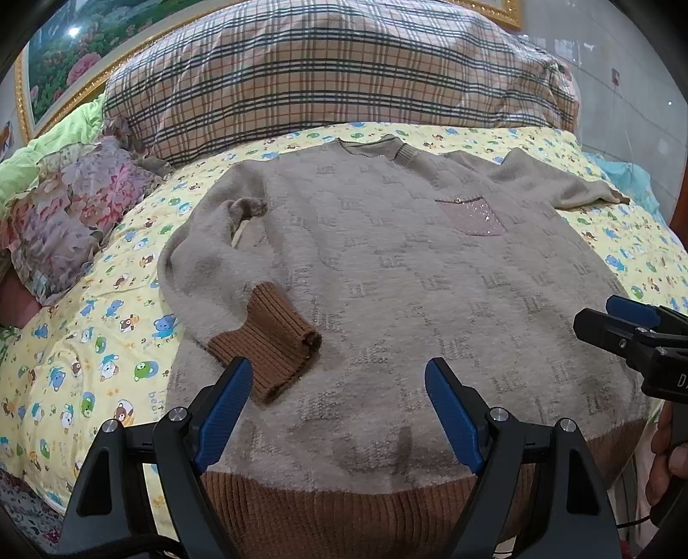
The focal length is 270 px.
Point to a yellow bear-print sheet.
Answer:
[107, 326]

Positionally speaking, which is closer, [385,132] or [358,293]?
[358,293]

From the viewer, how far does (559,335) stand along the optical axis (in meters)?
0.166

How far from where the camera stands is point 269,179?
0.325m

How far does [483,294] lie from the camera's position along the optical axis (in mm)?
217

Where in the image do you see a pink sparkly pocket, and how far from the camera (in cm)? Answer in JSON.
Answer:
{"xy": [473, 217], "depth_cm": 30.1}

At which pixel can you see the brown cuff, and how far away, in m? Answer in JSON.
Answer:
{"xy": [269, 339], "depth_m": 0.186}

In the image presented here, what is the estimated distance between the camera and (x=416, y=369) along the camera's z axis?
169 millimetres

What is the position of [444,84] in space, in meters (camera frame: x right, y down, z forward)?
(0.253, -0.483, 0.461)

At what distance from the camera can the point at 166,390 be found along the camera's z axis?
0.570 ft

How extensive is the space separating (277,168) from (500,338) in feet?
1.302

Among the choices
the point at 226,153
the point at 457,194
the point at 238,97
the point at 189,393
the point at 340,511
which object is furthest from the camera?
the point at 226,153

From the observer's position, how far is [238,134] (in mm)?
508

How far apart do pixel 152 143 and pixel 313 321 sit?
0.637 metres

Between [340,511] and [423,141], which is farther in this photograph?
[423,141]

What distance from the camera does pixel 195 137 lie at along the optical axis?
487 mm

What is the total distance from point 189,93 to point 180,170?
0.623ft

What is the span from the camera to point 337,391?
0.161 metres

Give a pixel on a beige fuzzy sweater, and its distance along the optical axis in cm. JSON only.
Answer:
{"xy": [379, 267], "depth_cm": 24.7}

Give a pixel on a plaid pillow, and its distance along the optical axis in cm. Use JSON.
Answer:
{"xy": [336, 72], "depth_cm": 44.0}

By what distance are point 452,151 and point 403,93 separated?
19.2 centimetres

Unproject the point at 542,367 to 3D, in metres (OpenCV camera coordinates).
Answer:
(0.158, 0.062, 0.155)
